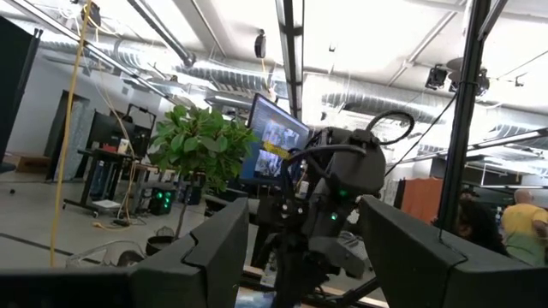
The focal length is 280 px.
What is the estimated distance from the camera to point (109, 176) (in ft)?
13.510

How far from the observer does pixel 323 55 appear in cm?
384.0

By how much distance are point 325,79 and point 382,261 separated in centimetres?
434.9

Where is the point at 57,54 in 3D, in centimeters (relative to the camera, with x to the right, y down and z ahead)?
(-410.0, -192.5, 514.3)

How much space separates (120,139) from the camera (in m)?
4.069

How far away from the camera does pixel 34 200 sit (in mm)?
3868

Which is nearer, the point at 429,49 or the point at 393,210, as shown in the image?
the point at 393,210

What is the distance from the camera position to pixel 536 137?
11.333ft

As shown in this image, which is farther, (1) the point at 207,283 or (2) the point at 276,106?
(2) the point at 276,106

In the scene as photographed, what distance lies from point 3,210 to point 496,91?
247.54 inches

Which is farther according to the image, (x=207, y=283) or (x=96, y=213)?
(x=96, y=213)

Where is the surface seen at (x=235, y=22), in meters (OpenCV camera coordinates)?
(-0.554, -1.809, 3.716)

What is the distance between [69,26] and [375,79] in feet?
14.738

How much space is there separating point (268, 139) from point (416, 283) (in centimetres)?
134.3

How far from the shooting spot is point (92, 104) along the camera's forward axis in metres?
5.225

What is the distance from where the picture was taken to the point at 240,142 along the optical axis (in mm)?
618

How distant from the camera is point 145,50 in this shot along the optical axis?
14.966 feet
